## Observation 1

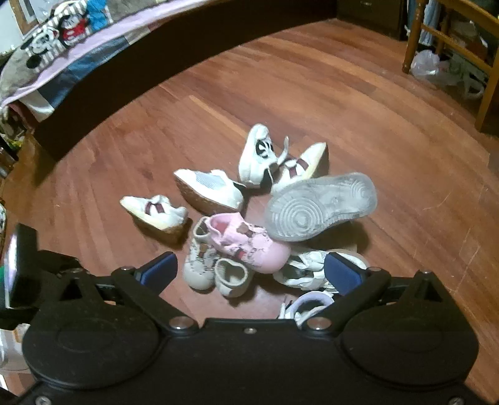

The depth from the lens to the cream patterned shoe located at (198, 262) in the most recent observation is 381 mm.
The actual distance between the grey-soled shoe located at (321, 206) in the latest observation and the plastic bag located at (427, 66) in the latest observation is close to 895 mm.
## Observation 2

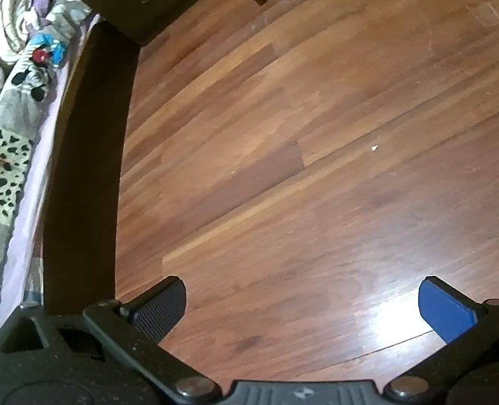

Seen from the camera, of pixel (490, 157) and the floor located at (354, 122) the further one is the floor located at (354, 122).
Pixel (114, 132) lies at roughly 1276 mm from the camera.
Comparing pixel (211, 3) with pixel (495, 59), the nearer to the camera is pixel (495, 59).
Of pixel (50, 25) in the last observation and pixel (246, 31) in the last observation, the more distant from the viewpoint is pixel (50, 25) in the last observation.
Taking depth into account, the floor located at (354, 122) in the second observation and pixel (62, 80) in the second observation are 1095 mm apart.
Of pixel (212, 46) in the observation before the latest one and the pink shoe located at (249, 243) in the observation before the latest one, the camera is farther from pixel (212, 46) in the observation before the latest one.
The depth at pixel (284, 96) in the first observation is 650 mm.
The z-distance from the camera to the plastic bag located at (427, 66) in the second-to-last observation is 616 mm.
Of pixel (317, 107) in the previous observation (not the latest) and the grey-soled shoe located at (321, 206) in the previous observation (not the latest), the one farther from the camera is pixel (317, 107) in the previous observation (not the latest).
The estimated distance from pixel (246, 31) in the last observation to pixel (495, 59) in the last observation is 759 mm.
